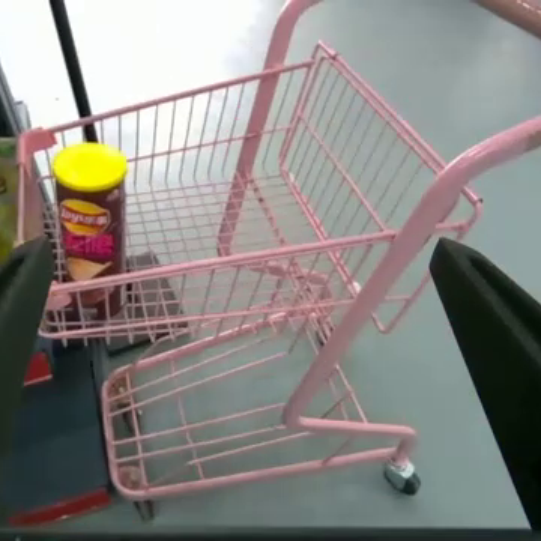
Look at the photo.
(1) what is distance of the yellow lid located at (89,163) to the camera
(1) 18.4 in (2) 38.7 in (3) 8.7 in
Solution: (1)
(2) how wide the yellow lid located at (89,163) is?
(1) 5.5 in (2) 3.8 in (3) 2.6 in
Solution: (3)
